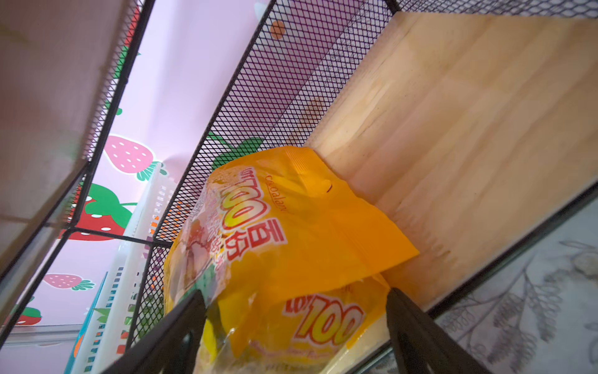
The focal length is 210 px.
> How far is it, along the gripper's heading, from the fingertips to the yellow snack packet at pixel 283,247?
0.011 m
